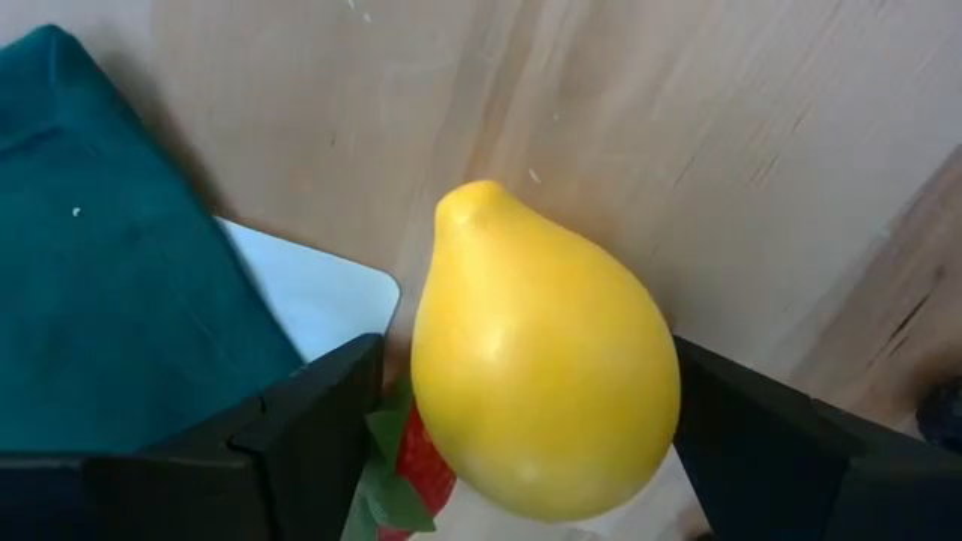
Measured left/right from the fingertips, the strawberry sits twenty-three millimetres left.
From the fingertips, the distance to the yellow pear comes to thirty-five millimetres.
